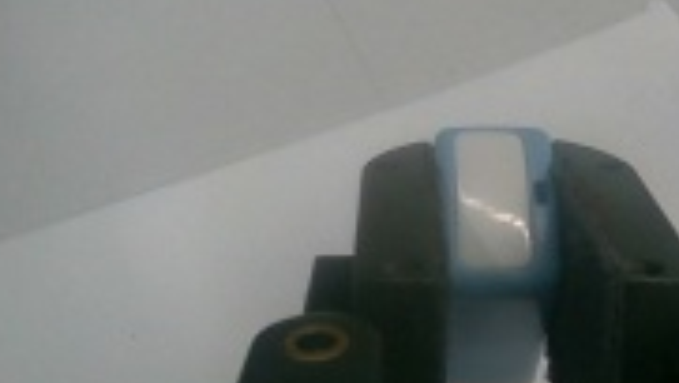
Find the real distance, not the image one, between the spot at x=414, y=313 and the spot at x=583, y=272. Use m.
0.017 metres
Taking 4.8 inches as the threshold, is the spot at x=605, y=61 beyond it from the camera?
Yes
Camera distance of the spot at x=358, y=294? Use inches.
2.9 inches
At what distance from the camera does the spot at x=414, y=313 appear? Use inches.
2.8 inches
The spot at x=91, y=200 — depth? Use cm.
15.7 centimetres
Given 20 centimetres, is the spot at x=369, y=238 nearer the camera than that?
Yes
